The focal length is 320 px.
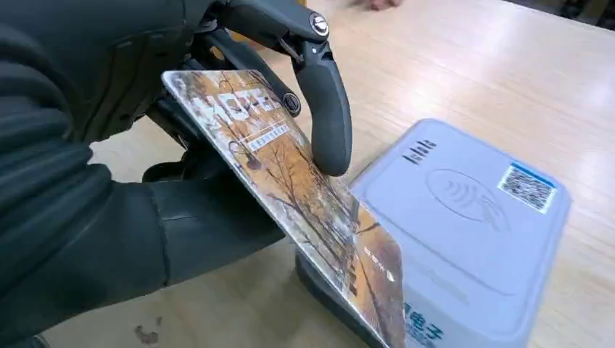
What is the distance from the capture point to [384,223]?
0.136m

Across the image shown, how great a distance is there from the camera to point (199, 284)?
145 millimetres

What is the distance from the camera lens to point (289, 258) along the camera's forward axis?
0.157 meters
